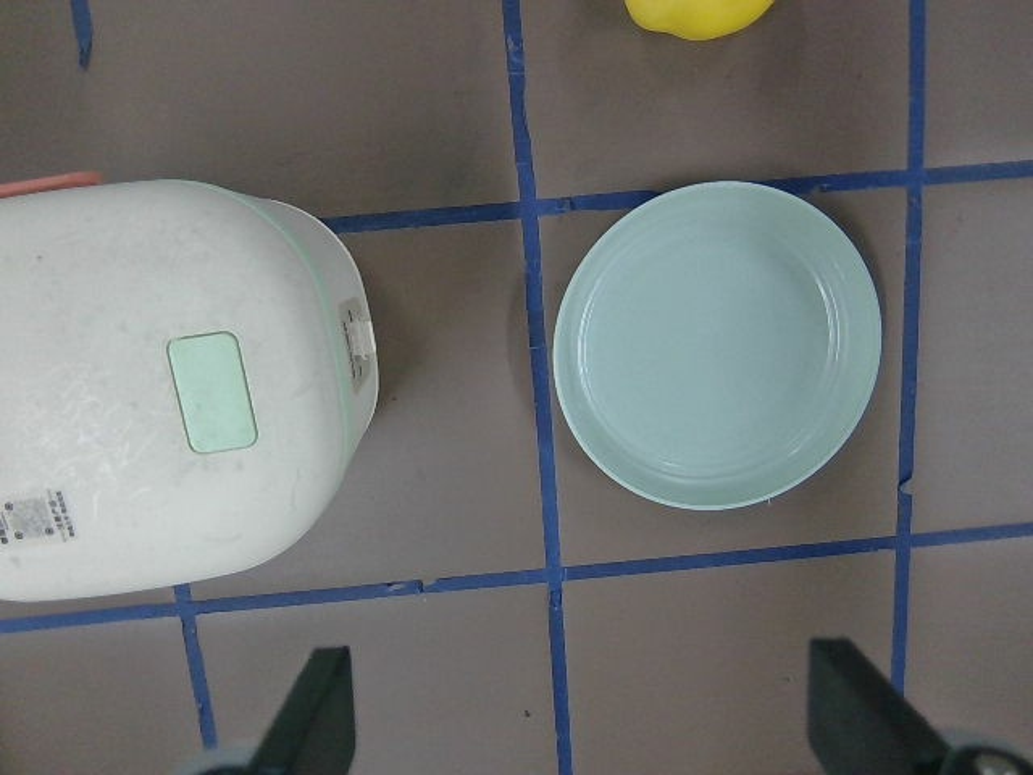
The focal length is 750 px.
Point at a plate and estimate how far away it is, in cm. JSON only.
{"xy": [719, 343], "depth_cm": 46.5}
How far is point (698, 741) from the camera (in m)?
0.533
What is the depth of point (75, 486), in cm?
28.4
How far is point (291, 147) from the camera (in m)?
0.439
